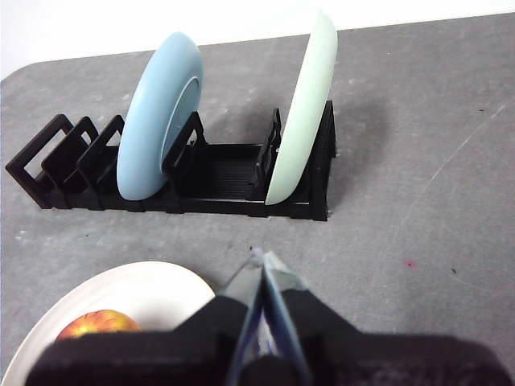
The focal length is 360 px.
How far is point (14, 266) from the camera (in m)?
0.443
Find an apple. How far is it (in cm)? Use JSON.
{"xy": [105, 321], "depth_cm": 29.5}
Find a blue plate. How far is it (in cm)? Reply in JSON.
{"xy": [166, 96], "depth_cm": 34.2}
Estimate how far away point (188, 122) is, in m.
0.454
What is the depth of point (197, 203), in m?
0.437
